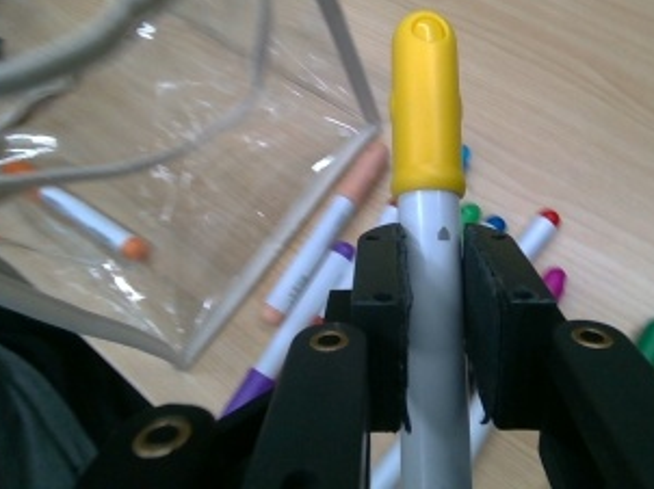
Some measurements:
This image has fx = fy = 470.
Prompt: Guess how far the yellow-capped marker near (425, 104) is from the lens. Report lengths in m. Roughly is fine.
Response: 0.12 m

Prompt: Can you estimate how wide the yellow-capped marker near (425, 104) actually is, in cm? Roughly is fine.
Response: 2 cm

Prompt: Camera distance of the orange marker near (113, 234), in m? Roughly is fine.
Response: 0.30 m

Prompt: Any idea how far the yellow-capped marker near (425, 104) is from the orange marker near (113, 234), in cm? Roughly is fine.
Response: 26 cm

